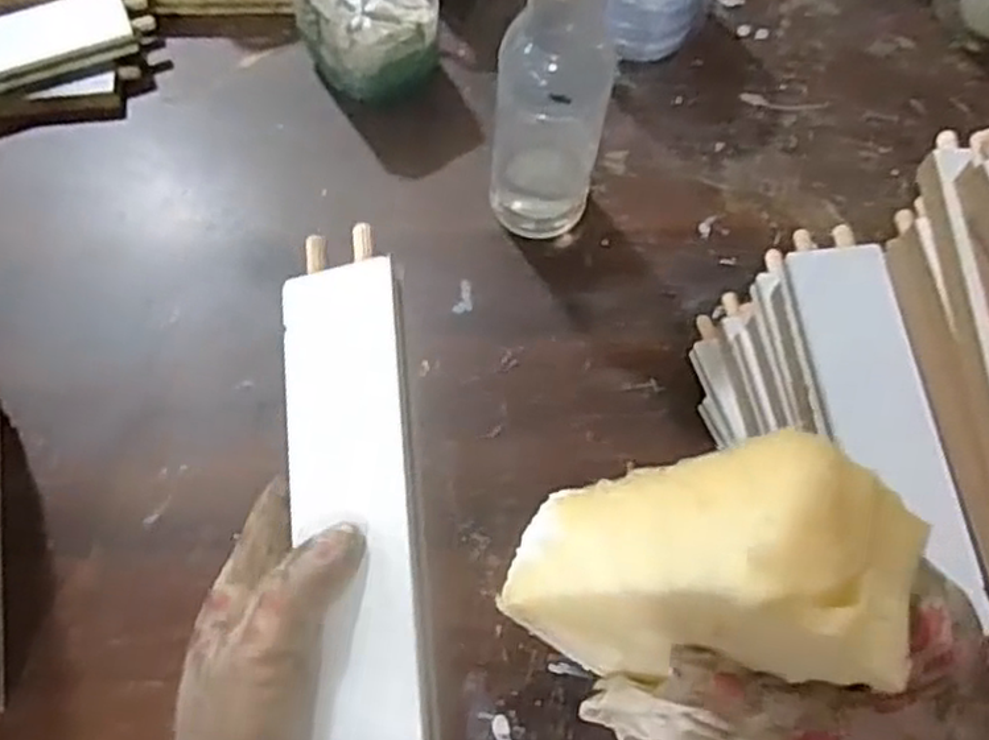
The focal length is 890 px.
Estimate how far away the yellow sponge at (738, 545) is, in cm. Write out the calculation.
Opposite edges: (517, 547), (919, 569)
True span: about 10.8 cm
Span in pixels = sqrt((919 - 517)^2 + (569 - 547)^2) = 403 px
Depth = focal length * true span / span in pixels = 890 * 10.8 / 403 = 23.9 cm
